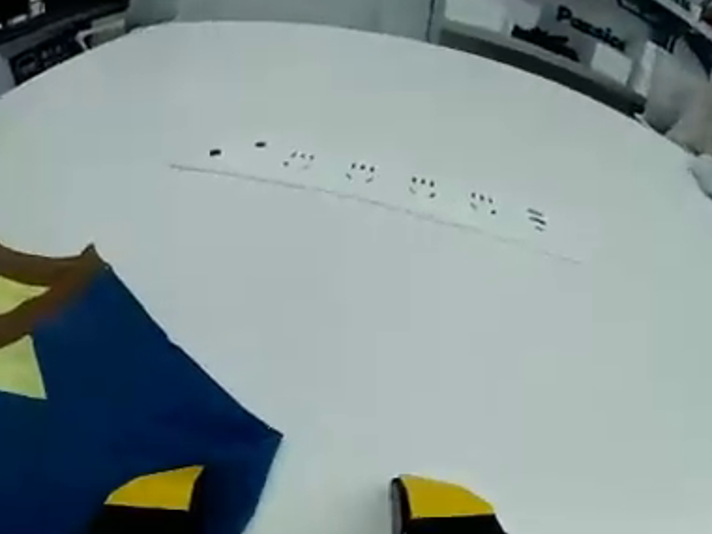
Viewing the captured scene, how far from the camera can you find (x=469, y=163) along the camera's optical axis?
0.30 m

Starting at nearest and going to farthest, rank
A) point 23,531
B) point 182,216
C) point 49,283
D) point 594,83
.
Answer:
point 23,531 → point 49,283 → point 182,216 → point 594,83

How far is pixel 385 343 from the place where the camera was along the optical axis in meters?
0.17

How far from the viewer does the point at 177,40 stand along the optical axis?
56.0cm

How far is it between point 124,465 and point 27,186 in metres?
0.24

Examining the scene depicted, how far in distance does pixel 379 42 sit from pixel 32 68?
5.865 ft

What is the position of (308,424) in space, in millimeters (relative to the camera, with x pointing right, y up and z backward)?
(-16, -57, -134)

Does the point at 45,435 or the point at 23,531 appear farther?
the point at 45,435

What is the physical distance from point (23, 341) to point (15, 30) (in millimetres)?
2458

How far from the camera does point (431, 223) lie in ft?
0.76

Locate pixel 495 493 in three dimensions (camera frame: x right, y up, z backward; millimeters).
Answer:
(55, -81, -123)

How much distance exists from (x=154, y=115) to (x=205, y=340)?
26.1 cm

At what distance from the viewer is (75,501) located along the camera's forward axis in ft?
0.29

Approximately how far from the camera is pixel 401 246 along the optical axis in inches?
8.36

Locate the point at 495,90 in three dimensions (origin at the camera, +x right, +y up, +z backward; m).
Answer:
(0.203, 0.246, -0.494)

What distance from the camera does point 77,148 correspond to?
10.19 inches

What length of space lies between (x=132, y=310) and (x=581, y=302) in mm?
234

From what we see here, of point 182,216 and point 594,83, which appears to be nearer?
point 182,216

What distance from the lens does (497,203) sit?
263mm

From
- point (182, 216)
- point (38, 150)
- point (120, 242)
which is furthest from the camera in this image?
point (38, 150)

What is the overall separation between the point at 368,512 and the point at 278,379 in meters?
0.06

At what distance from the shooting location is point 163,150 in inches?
10.22

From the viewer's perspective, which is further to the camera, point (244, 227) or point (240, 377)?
point (244, 227)
